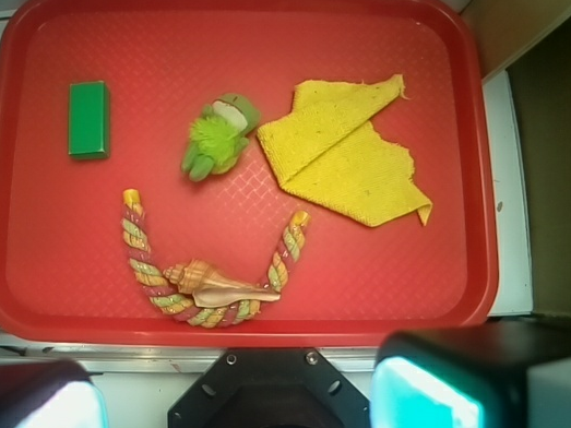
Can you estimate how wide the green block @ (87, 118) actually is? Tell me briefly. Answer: Looks like 0.033 m.
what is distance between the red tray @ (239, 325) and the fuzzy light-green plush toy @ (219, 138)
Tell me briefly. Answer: It comes to 0.145 m.
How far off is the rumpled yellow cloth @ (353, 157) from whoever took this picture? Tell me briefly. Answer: Roughly 0.301 m.
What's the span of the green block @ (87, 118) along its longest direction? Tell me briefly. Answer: It's about 0.064 m long.
